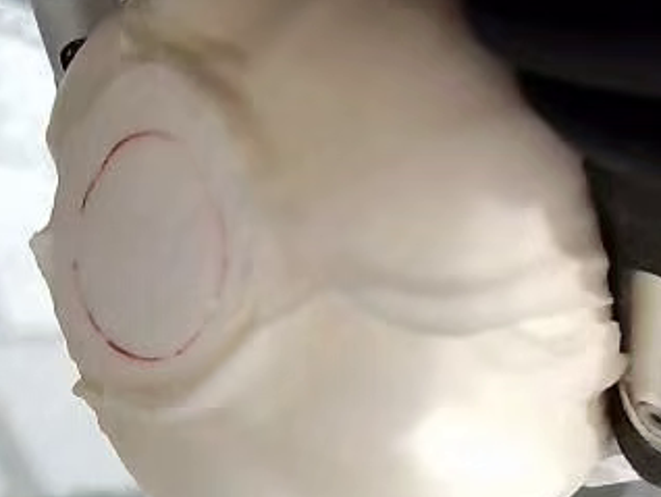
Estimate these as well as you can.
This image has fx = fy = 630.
From the viewpoint of this photo, point column 395, row 408 is 2.9 inches away.
In this image, the depth of point column 601, row 208 is roughly 2.9 inches.
Point column 495, row 364 lies at a distance from point column 564, row 138 of about 1.0 inches.
Along the camera's viewing axis, point column 260, row 381 is 3.0 inches out.
